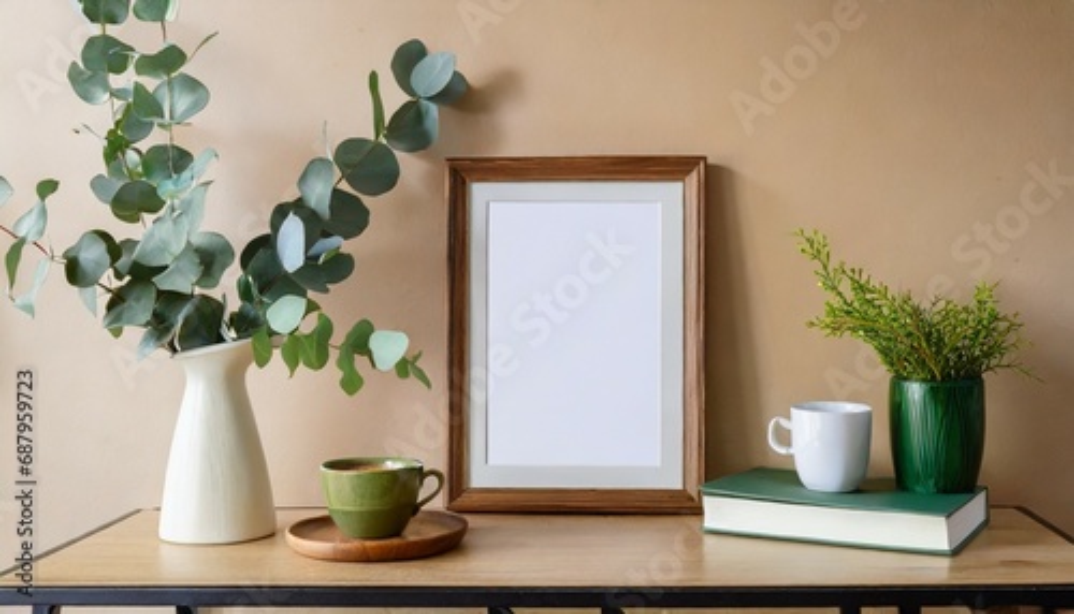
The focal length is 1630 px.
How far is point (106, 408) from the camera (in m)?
1.541
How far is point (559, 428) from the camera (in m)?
1.491
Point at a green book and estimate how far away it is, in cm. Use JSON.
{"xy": [843, 514], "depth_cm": 133.0}
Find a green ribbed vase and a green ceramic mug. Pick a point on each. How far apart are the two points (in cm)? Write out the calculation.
Green ribbed vase: at (937, 434), depth ~ 138.4 cm
Green ceramic mug: at (376, 494), depth ~ 131.3 cm
Gap across the image ~ 47.2 cm
Depth gap = 138.4 - 131.3 = 7.1 cm
Distance = sqrt(gap across the image**2 + depth gap**2) = sqrt(47.2**2 + 7.1**2) = 47.7 cm
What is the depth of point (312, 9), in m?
1.535
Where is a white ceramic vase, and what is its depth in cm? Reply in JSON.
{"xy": [215, 454], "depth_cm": 138.3}
